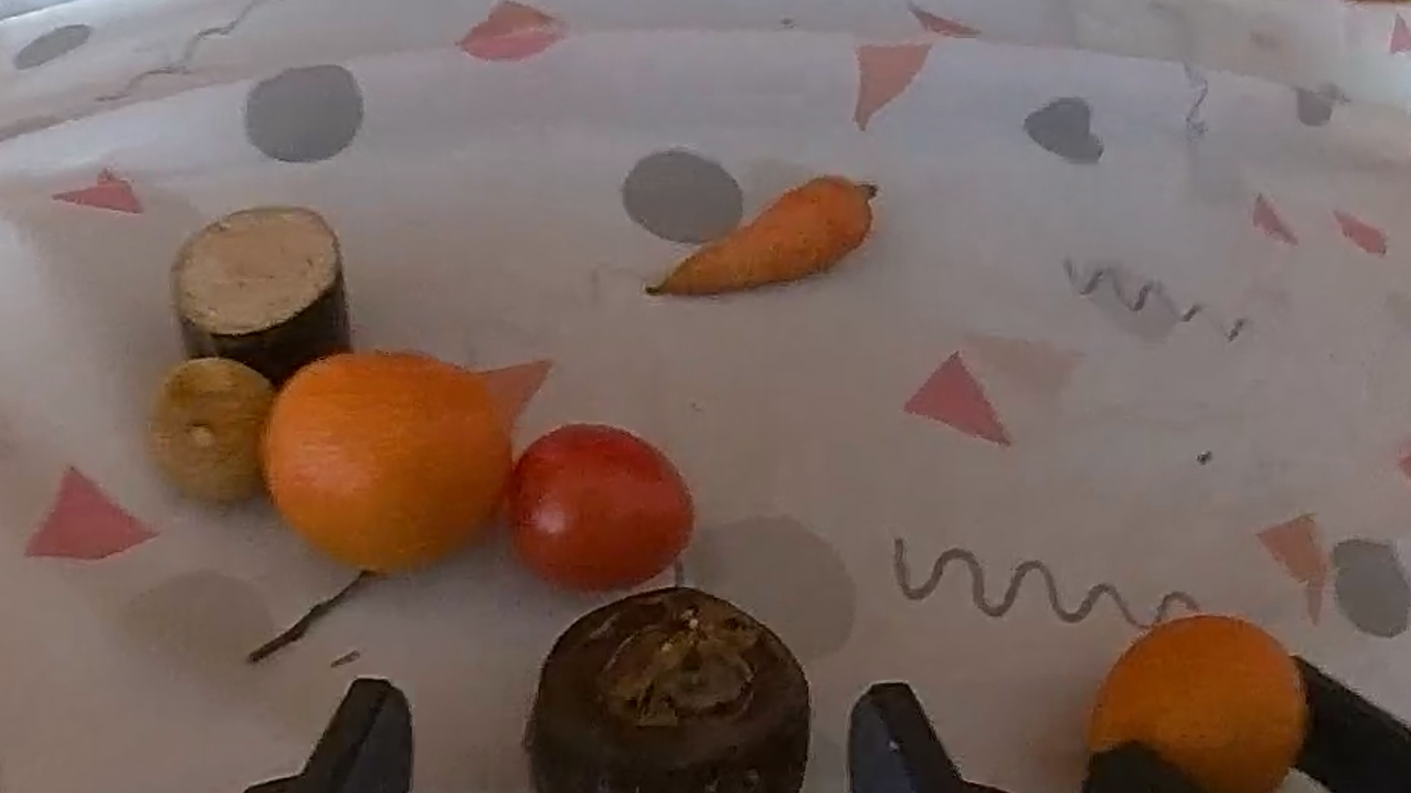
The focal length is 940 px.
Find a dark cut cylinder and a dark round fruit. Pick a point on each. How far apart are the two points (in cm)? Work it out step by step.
Dark cut cylinder: at (257, 285), depth ~ 16.6 cm
Dark round fruit: at (673, 711), depth ~ 12.8 cm
Difference across the image ~ 10.2 cm
Depth difference = 16.6 - 12.8 = 3.8 cm
Distance = sqrt(difference across the image**2 + depth difference**2) = sqrt(10.2**2 + 3.8**2) = 10.9 cm
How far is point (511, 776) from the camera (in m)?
0.138
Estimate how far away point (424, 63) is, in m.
0.223
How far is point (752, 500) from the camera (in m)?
0.179
